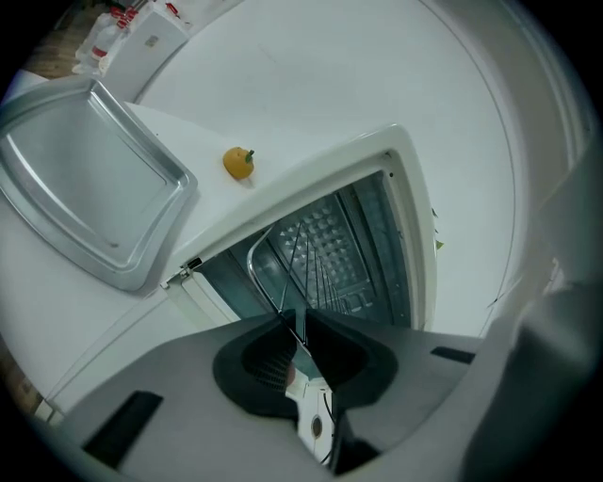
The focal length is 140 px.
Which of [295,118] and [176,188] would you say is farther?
[295,118]

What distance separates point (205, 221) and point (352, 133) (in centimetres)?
50.5

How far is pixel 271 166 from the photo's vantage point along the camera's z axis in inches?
17.74

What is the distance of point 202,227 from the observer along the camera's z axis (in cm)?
21.7

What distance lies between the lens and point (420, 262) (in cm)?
10.2

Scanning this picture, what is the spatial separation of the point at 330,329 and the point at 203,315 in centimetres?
15.2

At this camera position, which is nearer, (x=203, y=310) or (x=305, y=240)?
(x=203, y=310)

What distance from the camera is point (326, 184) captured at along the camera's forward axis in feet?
0.307

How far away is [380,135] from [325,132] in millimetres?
443

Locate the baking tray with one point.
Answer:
(89, 188)

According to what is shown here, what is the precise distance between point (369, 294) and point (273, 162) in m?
0.516

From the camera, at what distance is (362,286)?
1.314 feet

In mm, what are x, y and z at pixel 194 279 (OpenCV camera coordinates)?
(-125, 44, 144)

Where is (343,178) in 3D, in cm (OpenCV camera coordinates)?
(3.0, -4.4, 9.1)

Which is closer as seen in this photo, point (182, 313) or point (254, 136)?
point (182, 313)

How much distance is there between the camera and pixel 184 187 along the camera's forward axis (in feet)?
0.623

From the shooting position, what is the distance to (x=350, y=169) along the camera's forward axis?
87 mm

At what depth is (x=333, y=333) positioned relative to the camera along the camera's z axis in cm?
7.5
